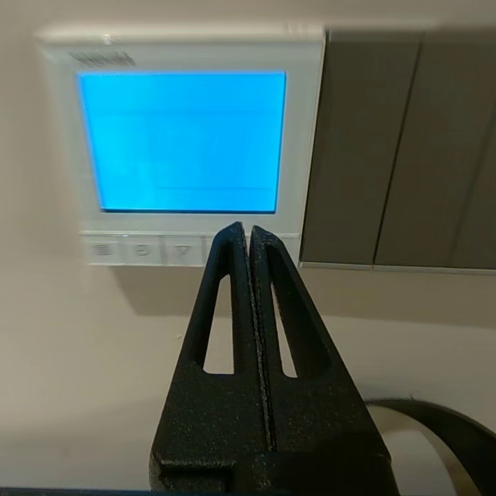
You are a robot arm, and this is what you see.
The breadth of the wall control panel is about 84 millimeters.
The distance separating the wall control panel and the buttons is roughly 76 millimeters.
